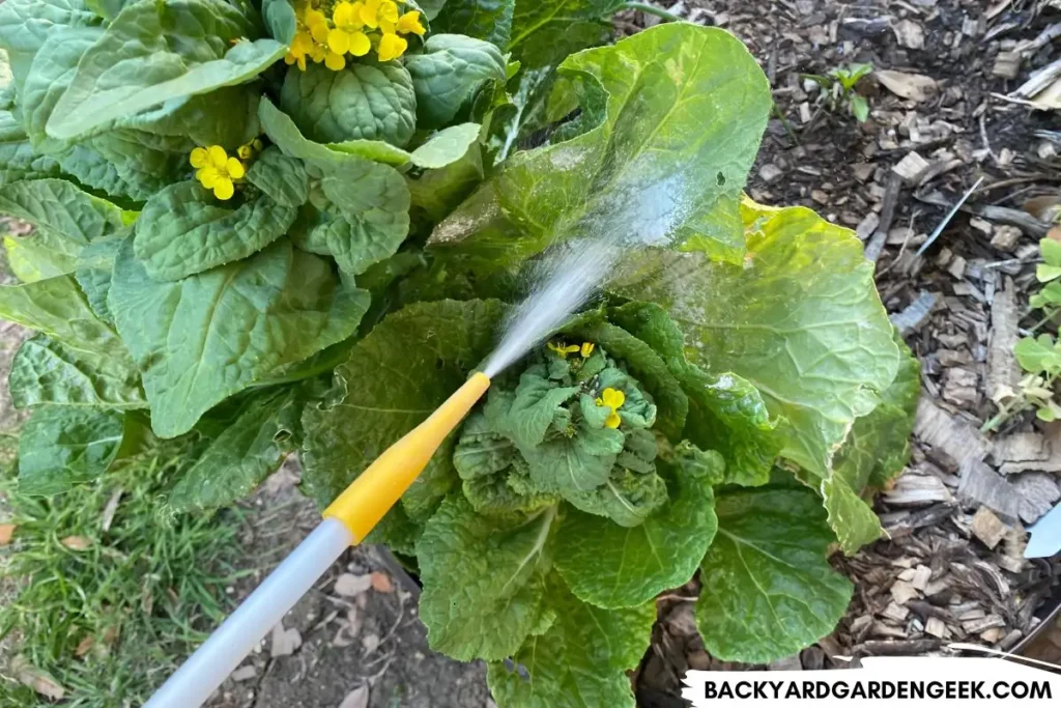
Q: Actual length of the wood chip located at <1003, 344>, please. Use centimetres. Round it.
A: 6 cm
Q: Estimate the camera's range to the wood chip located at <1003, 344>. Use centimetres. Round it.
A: 64 cm
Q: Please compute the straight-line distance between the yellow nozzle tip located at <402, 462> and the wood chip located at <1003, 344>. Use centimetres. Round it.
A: 33 cm
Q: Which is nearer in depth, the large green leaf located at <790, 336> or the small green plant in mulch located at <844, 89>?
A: the large green leaf
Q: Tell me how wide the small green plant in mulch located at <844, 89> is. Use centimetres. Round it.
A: 3 cm
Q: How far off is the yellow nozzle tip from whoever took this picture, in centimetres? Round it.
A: 48 cm
